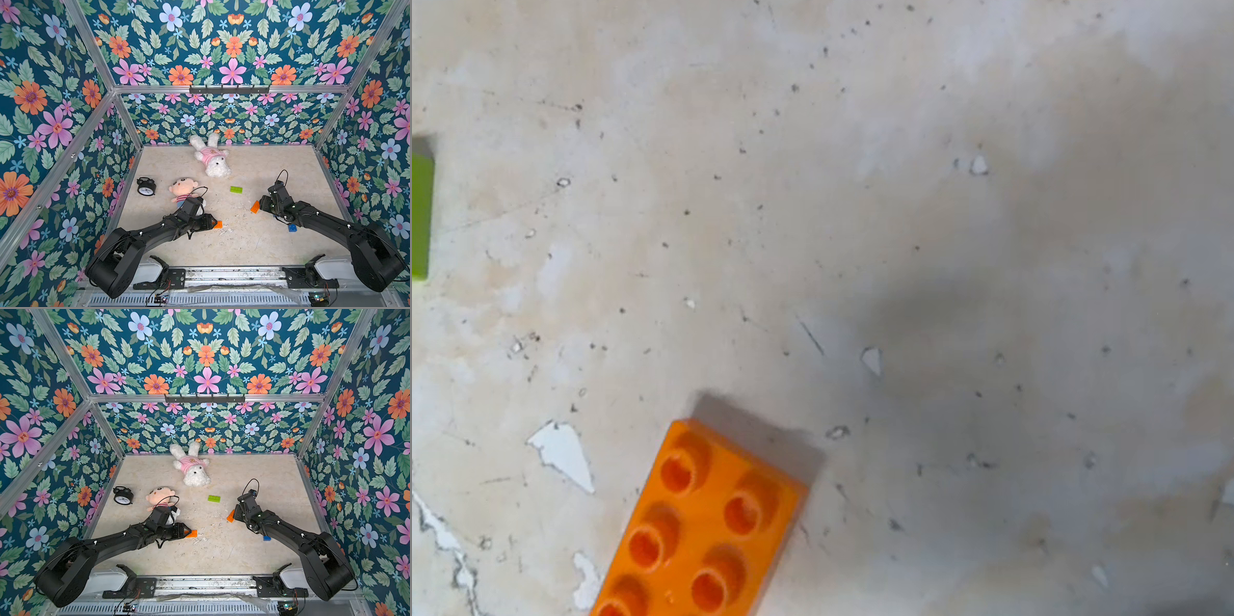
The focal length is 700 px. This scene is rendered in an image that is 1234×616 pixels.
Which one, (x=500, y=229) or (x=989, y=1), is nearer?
(x=989, y=1)

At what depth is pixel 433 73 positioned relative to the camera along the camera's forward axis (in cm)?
18.0

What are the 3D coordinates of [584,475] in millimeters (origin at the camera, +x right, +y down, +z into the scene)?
(-57, 37, 160)

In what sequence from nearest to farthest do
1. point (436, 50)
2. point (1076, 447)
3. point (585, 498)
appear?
point (1076, 447) → point (585, 498) → point (436, 50)

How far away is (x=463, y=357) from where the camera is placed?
170 mm

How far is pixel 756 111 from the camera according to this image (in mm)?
159

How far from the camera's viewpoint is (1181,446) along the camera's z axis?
0.442 ft

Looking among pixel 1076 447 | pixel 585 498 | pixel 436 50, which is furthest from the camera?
pixel 436 50

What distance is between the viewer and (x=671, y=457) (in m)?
0.14

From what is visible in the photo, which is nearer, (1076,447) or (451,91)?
(1076,447)

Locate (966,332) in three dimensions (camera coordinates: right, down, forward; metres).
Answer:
(0.028, 0.005, 0.145)

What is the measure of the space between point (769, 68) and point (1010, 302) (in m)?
0.07

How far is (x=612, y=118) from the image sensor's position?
0.17m

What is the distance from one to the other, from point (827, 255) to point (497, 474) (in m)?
0.10

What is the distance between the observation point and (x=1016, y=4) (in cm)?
14.9

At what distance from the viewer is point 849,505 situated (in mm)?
146

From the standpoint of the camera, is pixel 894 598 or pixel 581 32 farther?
pixel 581 32

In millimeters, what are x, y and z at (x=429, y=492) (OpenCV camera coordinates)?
(-101, 44, 169)

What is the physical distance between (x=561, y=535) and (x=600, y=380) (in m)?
0.04

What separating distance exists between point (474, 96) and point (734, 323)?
93mm

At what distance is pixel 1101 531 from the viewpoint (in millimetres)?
136

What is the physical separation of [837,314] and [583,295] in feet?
0.20

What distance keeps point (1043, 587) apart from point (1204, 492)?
0.03 m
